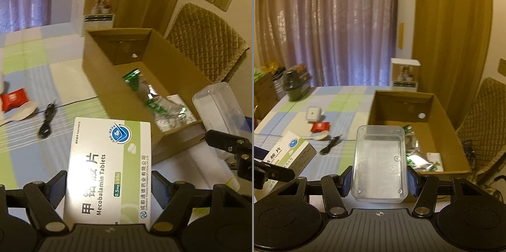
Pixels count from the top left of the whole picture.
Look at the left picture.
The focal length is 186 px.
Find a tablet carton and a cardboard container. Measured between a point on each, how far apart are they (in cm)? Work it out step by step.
Tablet carton: at (109, 170), depth ≈ 14.5 cm
Cardboard container: at (103, 71), depth ≈ 37.8 cm
Offset in the image plane ≈ 15.7 cm
Depth offset = 37.8 − 14.5 = 23.3 cm
Straight-line distance = √(offset in the image plane² + depth offset²) = √(15.7² + 23.3²) = 28.1 cm
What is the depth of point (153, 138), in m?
0.278
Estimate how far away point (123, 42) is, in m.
0.485
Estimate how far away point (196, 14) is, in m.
0.714
